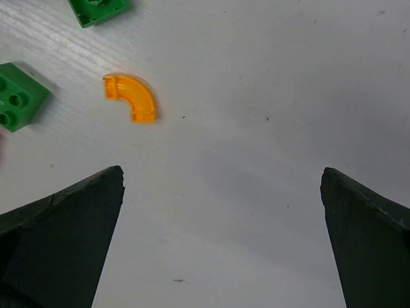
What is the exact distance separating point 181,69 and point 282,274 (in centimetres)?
18.5

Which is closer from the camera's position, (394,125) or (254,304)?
(394,125)

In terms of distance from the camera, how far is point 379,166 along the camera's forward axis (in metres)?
0.245

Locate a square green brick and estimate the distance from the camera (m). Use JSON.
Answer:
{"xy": [8, 97], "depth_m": 0.225}

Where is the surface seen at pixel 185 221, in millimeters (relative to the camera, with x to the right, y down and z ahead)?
(-14, 52, 276)

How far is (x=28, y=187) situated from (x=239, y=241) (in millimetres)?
168

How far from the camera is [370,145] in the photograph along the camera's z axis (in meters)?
0.239

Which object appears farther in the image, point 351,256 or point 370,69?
point 370,69

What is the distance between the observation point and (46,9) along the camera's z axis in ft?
0.731

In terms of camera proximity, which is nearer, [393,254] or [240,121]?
[393,254]

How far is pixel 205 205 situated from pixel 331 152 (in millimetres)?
103

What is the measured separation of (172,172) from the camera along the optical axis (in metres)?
0.260

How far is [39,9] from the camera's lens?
22.3cm

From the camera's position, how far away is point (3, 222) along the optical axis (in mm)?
92

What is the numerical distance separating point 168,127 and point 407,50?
169 mm

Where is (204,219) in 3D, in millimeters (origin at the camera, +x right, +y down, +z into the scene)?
(0, 51, 274)

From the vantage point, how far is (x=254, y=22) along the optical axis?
214 mm

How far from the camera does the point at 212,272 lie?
29.3cm
